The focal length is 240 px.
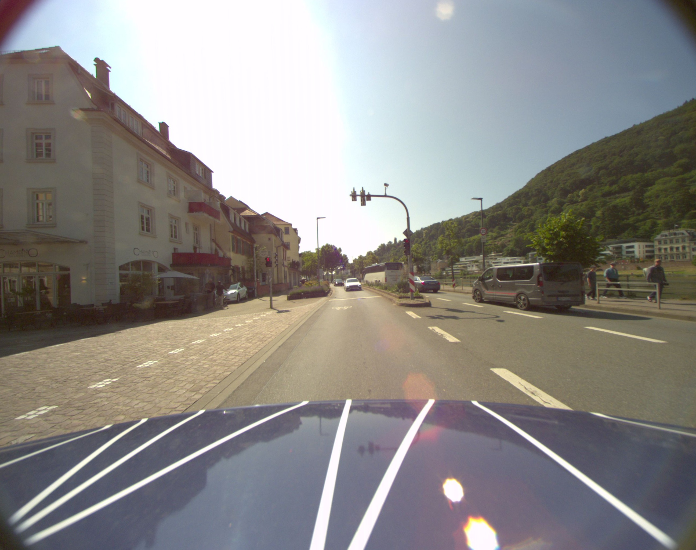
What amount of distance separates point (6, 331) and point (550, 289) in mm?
22592

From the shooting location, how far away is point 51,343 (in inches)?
297

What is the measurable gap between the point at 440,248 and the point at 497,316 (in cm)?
1831

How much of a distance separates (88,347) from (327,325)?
6.67 meters

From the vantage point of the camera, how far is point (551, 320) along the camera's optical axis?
27.7 ft

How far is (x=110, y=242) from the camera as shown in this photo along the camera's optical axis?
521 inches

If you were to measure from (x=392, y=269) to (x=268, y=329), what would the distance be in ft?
83.0

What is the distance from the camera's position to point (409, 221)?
12.1 m

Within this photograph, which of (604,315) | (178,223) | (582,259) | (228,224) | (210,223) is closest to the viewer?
(604,315)

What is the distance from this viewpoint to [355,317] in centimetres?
986

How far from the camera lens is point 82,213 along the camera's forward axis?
42.3 feet

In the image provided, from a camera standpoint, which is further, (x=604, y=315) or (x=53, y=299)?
(x=53, y=299)

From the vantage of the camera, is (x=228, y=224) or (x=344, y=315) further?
(x=228, y=224)

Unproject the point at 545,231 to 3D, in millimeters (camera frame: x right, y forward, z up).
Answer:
(11963, 14916, 2843)

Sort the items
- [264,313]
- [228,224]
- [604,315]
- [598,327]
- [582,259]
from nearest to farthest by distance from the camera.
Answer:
[598,327] < [604,315] < [264,313] < [582,259] < [228,224]

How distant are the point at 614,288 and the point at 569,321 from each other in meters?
6.29

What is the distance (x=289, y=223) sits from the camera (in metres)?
56.7

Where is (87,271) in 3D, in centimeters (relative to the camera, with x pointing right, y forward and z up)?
(-1378, 1287, 31)

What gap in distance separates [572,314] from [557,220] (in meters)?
7.86

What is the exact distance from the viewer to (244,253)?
29.1 metres

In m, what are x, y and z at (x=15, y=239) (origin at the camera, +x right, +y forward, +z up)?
(-14.88, 10.90, 1.70)

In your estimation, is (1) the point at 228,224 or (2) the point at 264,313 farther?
(1) the point at 228,224

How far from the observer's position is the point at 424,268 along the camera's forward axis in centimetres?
3734
